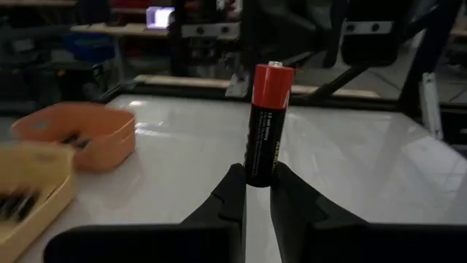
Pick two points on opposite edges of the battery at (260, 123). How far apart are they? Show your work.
Real size ≈ 1.2 cm
Edges: (249, 122), (282, 126)
Size in pixels = √((282 − 249)² + (126 − 122)²) = 33 px
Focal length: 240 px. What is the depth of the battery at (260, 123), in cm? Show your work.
Distance from the camera = focal length × real size / size in pixels = 240 × 1.2 / 33 = 8.7 cm
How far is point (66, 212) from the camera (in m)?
0.274
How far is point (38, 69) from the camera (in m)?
2.097
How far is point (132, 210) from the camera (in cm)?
28.0
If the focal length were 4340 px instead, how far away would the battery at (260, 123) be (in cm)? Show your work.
Distance from the camera = focal length × real size / size in pixels = 4340 × 1.2 / 33 = 157.8 cm
